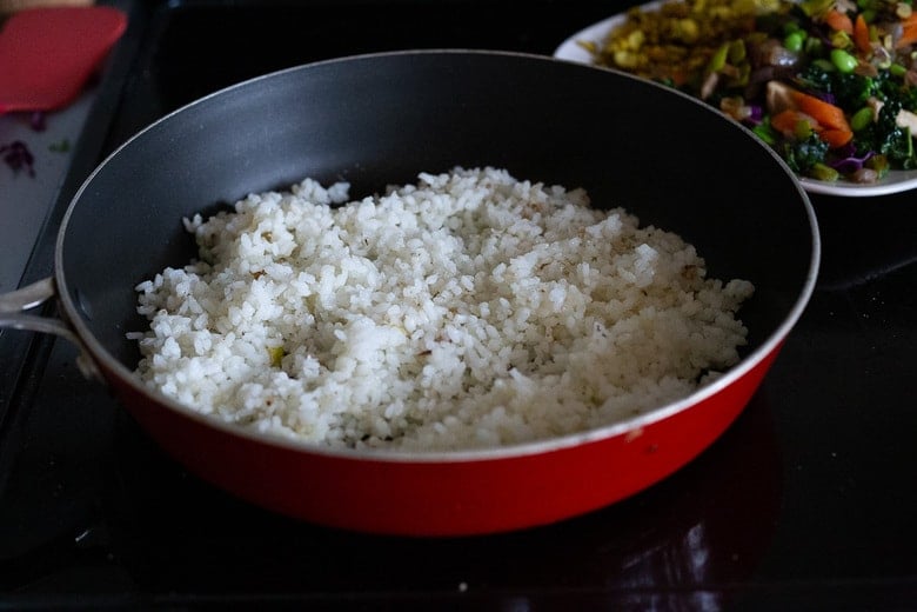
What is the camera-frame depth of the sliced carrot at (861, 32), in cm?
80.5
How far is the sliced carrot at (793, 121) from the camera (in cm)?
77.4
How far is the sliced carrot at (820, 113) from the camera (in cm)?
76.9
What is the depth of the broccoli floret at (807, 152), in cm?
75.6
